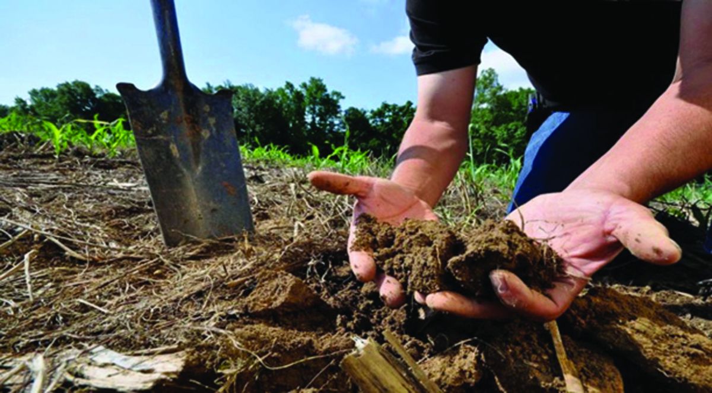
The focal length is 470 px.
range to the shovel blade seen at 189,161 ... 75.4 cm
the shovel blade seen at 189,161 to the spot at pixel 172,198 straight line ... 6.5 cm
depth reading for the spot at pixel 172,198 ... 74.3 cm
